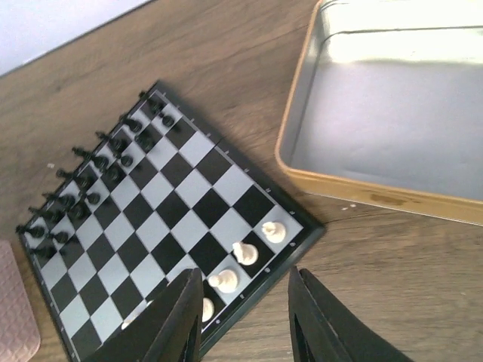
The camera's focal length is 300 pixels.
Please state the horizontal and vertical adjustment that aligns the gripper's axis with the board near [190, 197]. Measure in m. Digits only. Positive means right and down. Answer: -0.056, 0.075
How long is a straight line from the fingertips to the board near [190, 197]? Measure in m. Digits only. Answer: 0.220
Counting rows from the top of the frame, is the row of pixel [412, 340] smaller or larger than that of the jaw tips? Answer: larger
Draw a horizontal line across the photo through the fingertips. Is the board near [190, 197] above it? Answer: yes
